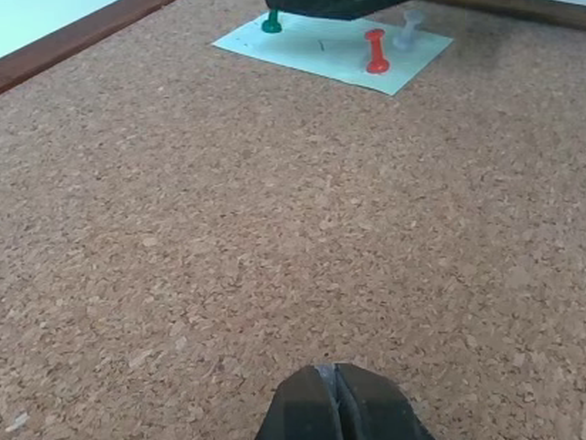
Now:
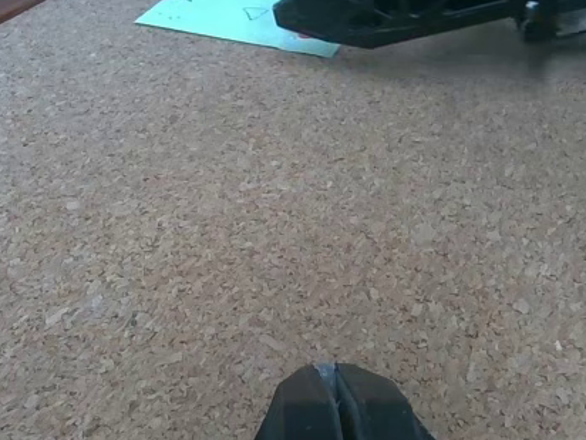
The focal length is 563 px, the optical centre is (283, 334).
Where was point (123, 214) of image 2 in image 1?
[202, 251]
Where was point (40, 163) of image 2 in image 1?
[114, 197]
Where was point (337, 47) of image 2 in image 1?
[406, 82]
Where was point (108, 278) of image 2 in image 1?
[191, 319]
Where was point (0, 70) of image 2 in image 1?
[70, 104]
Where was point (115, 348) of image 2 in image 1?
[204, 394]
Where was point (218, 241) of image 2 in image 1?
[302, 282]
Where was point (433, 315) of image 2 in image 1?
[535, 365]
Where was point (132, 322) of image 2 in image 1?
[220, 367]
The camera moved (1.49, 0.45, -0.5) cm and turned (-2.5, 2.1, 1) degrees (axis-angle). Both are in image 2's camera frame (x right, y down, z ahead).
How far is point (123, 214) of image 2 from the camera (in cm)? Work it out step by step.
Match in image 1: (202, 251)
Lens distortion: small
With the camera's turn undone = (202, 251) rotated by (2.5, -2.1, -1) degrees = (178, 227)
Shift in x = 178 - 123 = 55 px
Pixels from centre = 178 - 283 = -105 px
Depth = (focal length × move right - pixels from centre × move ahead) / shift = (563 × 1.49 - (-105) × (-0.5)) / 55 = (838.87 - 52.5) / 55 = 786.37 / 55 = 14.3 cm
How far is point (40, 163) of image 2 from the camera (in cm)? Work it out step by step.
Match in image 1: (114, 197)
Lens distortion: small
With the camera's turn undone = (114, 197) rotated by (2.5, -2.1, -1) degrees = (86, 172)
Shift in x = 86 - 40 = 46 px
Pixels from centre = 86 - 283 = -197 px
Depth = (focal length × move right - pixels from centre × move ahead) / shift = (563 × 1.49 - (-197) × (-0.5)) / 46 = (838.87 - 98.5) / 46 = 740.37 / 46 = 16.1 cm
